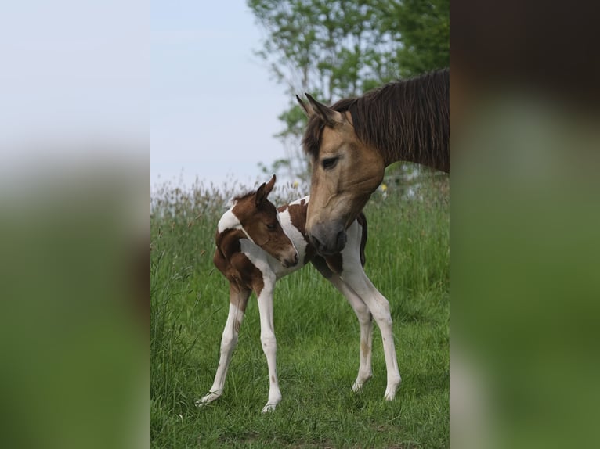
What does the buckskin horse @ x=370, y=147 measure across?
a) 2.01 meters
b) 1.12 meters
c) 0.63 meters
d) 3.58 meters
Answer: c)
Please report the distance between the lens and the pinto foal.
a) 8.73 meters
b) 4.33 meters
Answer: b)
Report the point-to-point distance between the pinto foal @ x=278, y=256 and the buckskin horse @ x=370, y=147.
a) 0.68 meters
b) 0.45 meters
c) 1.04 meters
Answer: a)
